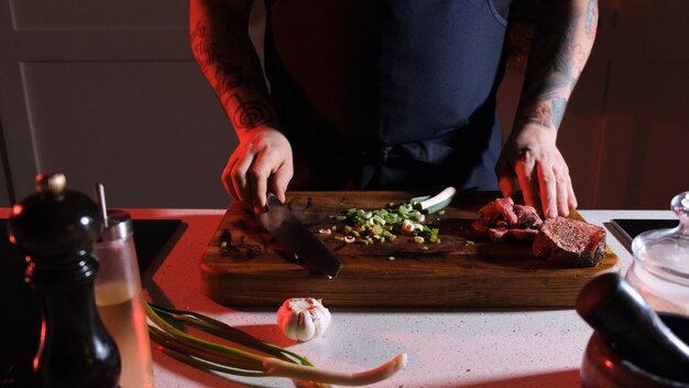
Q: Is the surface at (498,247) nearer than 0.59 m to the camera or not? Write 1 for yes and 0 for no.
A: 0
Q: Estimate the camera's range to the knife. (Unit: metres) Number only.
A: 1.34
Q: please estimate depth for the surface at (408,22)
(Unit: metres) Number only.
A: 1.59
